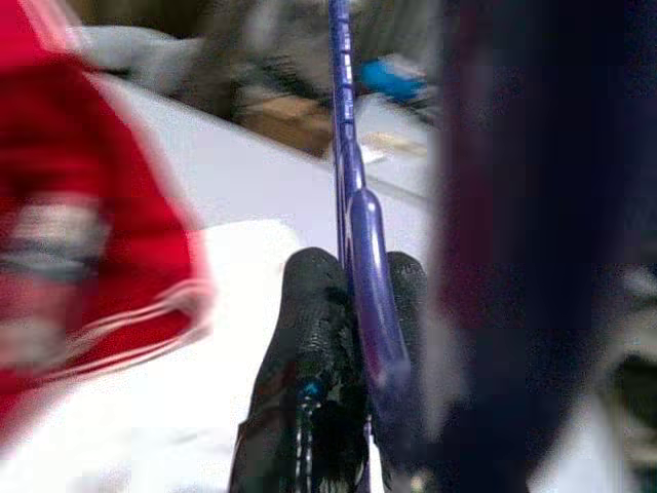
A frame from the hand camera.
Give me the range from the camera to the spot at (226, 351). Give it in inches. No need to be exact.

12in

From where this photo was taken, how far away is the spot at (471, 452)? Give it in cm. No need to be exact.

6cm

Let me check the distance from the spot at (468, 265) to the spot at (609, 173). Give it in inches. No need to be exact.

1in

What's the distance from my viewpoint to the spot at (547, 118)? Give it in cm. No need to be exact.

7cm

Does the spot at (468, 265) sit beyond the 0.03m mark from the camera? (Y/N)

Y

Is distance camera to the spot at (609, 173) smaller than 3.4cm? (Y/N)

N

